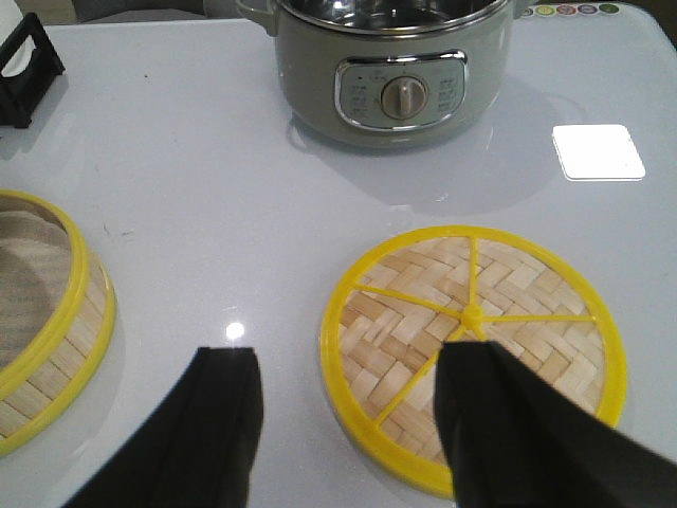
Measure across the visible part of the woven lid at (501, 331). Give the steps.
Physical size ≈ 22.2 cm
Opposite edges: (335, 405), (594, 291)
Apparent size = √((594 − 335)² + (405 − 291)²) = 283 px
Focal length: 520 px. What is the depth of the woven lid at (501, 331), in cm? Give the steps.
Distance = focal length × physical size ÷ apparent size = 520 × 22.2 ÷ 283 = 40.8 cm
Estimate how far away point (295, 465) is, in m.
0.360
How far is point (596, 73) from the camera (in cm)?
62.4
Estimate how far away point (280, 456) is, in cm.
36.5
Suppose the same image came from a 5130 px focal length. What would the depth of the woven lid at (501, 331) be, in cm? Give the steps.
Distance = focal length × physical size ÷ apparent size = 5130 × 22.2 ÷ 283 = 402.4 cm
